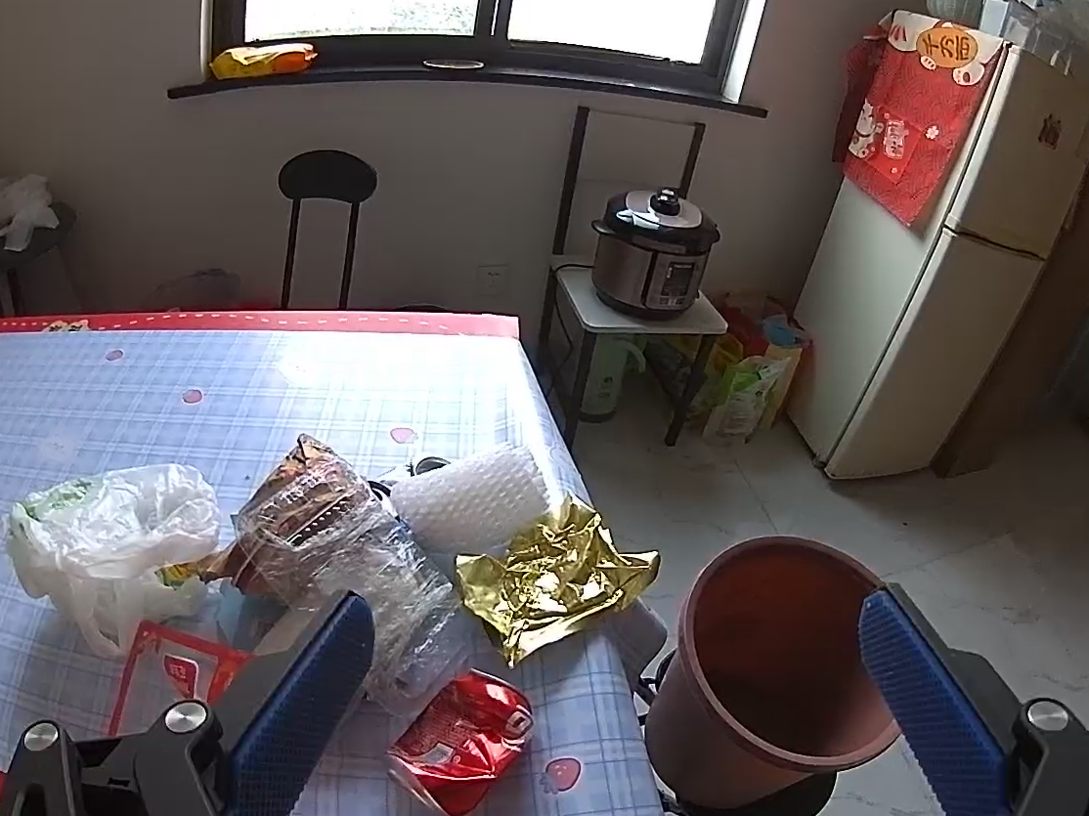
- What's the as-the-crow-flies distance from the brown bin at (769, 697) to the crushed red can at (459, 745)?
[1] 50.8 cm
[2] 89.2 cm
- [1]
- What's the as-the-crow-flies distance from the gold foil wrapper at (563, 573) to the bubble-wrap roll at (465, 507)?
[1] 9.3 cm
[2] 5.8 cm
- [1]
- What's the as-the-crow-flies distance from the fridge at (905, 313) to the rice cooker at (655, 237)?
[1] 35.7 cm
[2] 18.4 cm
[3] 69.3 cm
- [3]
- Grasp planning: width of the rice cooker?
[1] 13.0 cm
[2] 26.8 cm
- [2]
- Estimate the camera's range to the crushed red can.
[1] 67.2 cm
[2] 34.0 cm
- [2]
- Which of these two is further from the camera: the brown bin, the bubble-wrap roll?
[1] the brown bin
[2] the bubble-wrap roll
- [1]
